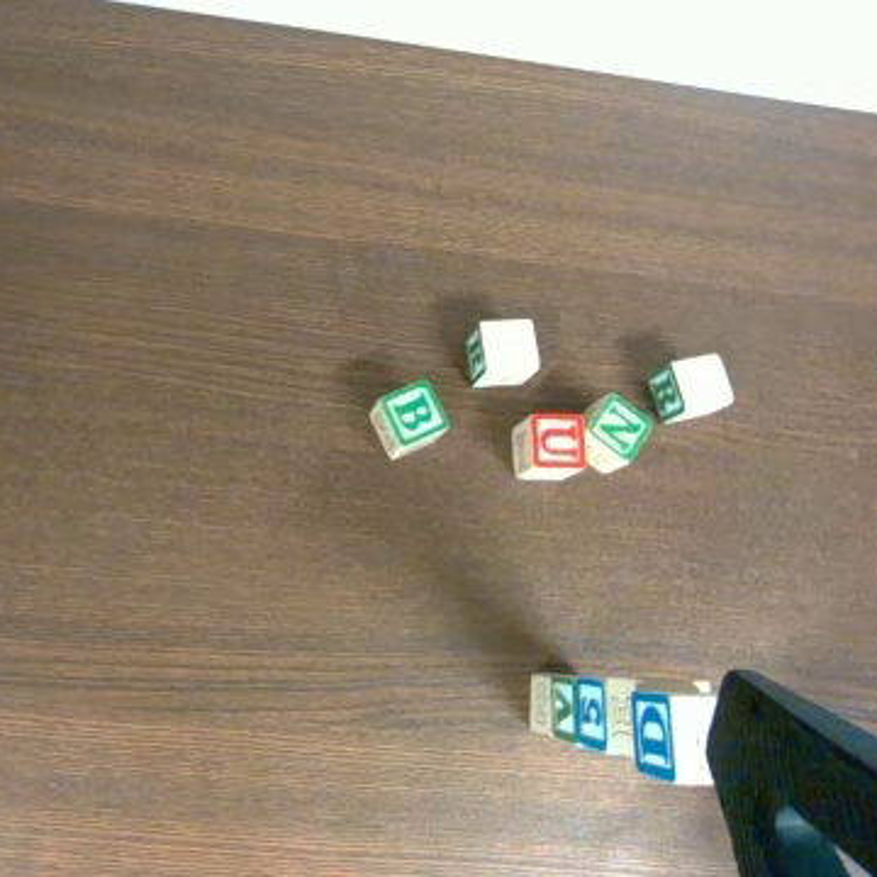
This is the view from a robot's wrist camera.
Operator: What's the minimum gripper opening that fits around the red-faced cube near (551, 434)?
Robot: Approximately 39 millimeters.
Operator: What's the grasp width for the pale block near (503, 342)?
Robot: Approximately 39 millimeters.
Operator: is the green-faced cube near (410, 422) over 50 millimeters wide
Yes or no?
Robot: No.
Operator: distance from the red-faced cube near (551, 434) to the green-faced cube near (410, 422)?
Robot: Approximately 78 millimeters.
